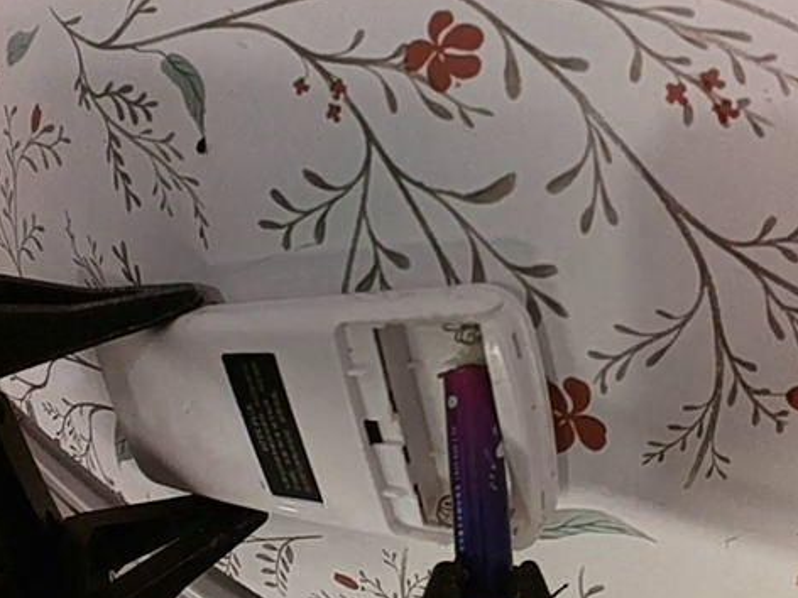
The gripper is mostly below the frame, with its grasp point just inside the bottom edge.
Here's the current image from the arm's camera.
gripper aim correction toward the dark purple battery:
0.1cm to the left, 1.9cm up
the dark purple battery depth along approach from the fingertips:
1.1cm
